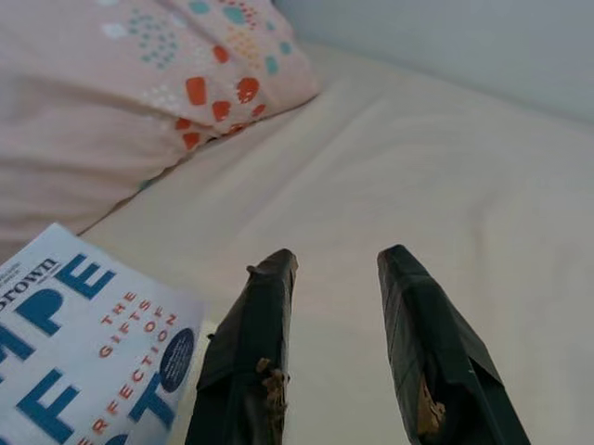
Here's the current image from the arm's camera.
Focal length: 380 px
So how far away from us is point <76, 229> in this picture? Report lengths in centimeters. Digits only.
33.0

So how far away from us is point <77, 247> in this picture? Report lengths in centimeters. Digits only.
29.3

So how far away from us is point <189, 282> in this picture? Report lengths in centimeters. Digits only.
30.1

